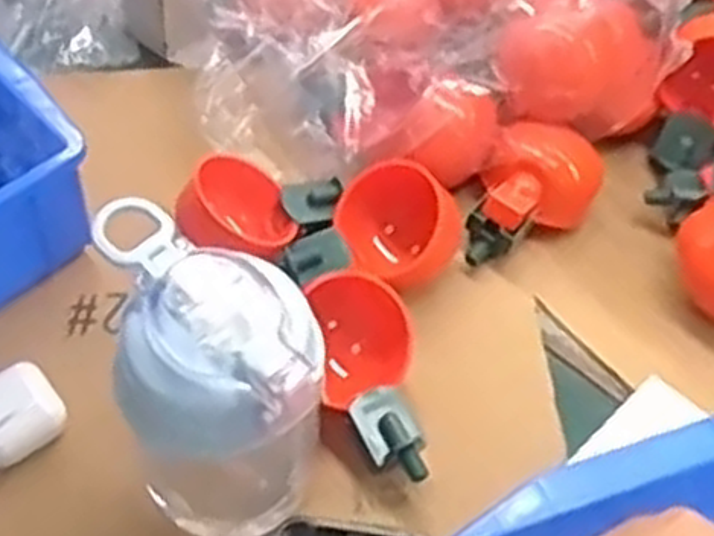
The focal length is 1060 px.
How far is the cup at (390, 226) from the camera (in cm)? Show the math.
Edges: (402, 159), (402, 293)
Physical span ≈ 6.9 cm
Span in pixels = 293 - 159 = 134 px
Depth = focal length * physical span / span in pixels = 1060 * 6.9 / 134 = 54.6 cm
